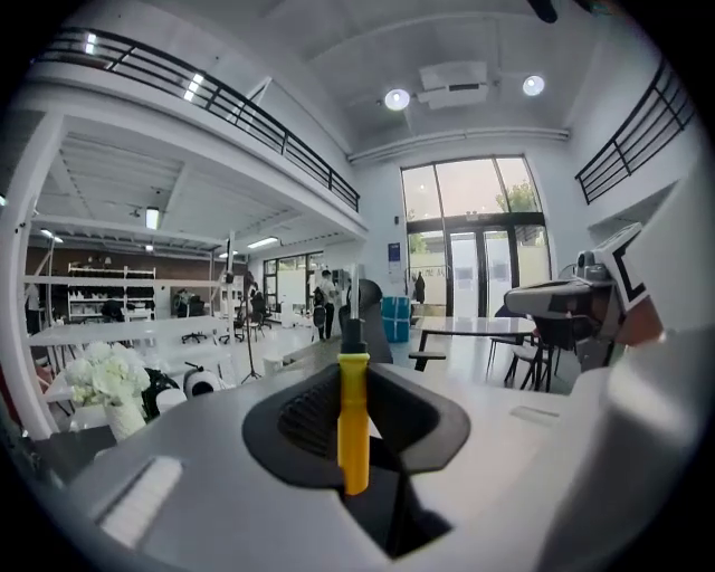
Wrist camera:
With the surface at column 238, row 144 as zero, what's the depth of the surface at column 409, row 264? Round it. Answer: 284 cm
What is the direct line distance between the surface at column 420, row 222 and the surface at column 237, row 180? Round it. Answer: 402 cm
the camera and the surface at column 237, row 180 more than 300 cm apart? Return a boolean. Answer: False
